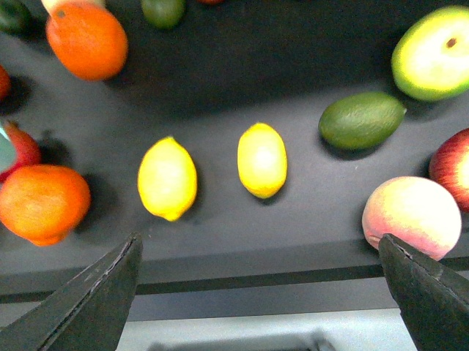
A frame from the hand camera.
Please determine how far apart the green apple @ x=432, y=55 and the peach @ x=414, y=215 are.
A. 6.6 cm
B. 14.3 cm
B.
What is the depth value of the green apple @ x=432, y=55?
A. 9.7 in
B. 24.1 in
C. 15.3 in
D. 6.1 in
A.
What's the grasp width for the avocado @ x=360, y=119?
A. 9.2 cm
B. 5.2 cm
B.
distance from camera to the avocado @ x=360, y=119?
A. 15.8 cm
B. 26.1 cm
B.
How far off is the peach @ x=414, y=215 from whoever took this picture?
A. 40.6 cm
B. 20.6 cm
B.
